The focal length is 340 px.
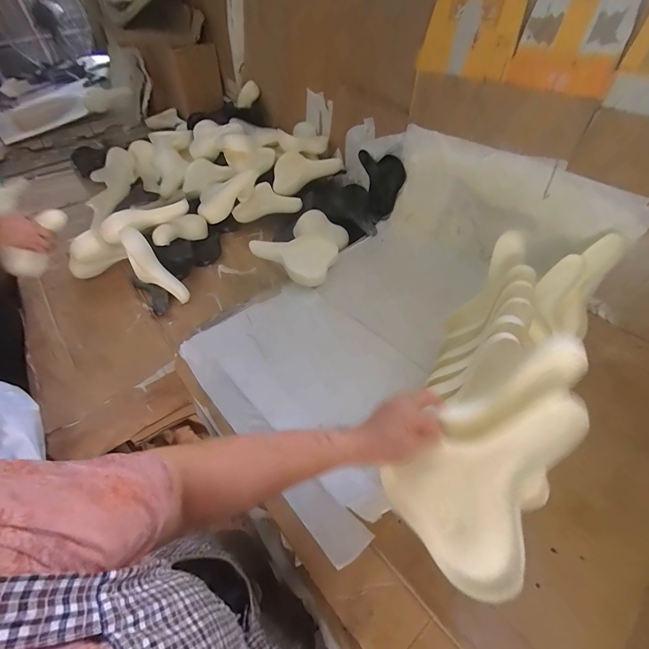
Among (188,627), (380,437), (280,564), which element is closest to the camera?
(188,627)

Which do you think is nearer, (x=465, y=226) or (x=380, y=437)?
(x=380, y=437)

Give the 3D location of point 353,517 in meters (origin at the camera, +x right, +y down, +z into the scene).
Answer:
(0.046, 0.311, 0.541)

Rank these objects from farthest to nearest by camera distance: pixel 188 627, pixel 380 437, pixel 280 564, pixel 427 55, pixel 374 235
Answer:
pixel 374 235 → pixel 427 55 → pixel 280 564 → pixel 380 437 → pixel 188 627

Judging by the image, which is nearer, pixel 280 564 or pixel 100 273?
pixel 280 564

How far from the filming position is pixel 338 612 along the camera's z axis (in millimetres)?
493

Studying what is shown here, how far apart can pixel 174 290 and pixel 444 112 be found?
2.937 feet

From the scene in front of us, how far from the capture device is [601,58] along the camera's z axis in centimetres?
59.7

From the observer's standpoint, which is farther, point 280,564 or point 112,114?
point 112,114

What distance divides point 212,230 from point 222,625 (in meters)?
1.168

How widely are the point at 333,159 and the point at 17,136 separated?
156.1 cm

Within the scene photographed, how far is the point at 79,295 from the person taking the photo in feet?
3.471

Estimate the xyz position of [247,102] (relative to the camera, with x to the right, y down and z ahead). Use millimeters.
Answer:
(-363, -1046, 1584)

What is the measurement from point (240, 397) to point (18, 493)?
52.4cm

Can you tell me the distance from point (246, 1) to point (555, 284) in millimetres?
1757

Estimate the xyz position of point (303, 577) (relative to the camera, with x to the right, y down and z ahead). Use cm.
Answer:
(-3.4, 40.5, 53.8)

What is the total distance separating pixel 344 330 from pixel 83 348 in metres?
0.738

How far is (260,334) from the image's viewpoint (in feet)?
2.710

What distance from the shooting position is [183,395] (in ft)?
2.878

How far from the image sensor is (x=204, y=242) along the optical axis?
47.23 inches

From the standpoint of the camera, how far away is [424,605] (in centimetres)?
47.2

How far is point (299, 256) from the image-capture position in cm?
96.4

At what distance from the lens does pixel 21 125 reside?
1839mm
